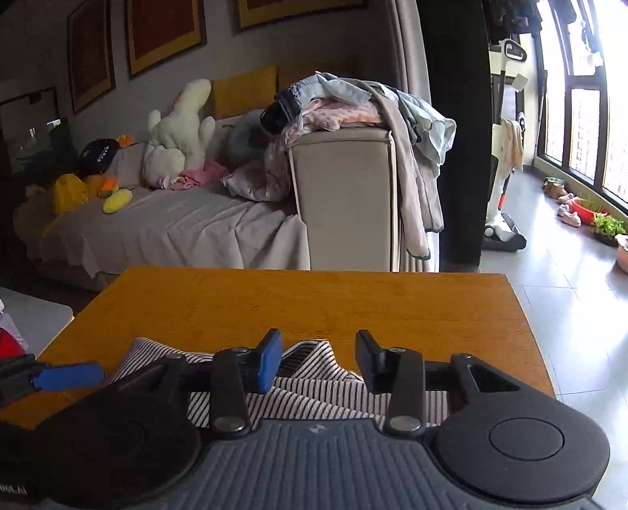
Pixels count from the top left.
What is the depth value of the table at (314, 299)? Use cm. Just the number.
32.9
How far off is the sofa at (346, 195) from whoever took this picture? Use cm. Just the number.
68.4
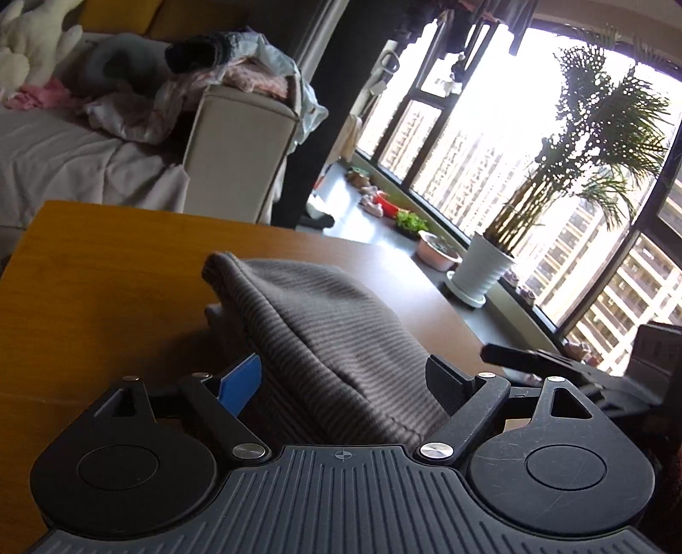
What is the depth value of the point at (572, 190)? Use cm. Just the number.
151.2
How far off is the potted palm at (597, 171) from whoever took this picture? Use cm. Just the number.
136.3
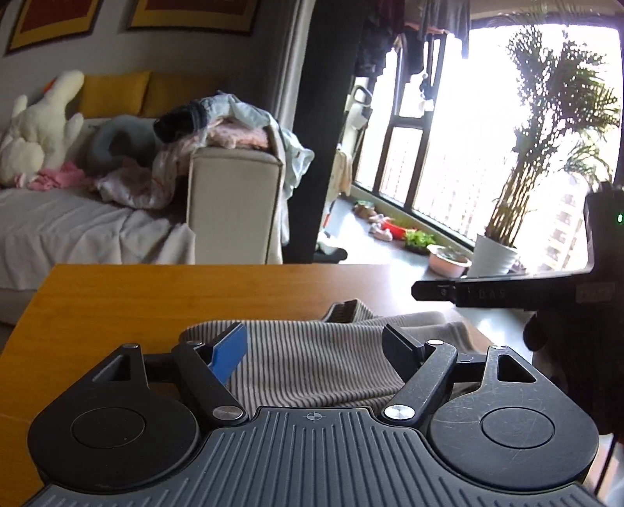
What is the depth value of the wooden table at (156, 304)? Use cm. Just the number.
29.6
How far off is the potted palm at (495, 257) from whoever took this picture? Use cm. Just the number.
154.0
